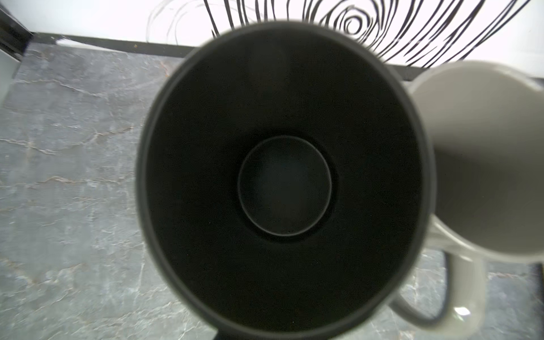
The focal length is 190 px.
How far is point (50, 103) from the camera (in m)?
0.213
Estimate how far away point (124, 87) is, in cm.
21.7
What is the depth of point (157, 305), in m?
0.167
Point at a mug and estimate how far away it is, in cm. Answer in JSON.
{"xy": [478, 102], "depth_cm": 9.5}
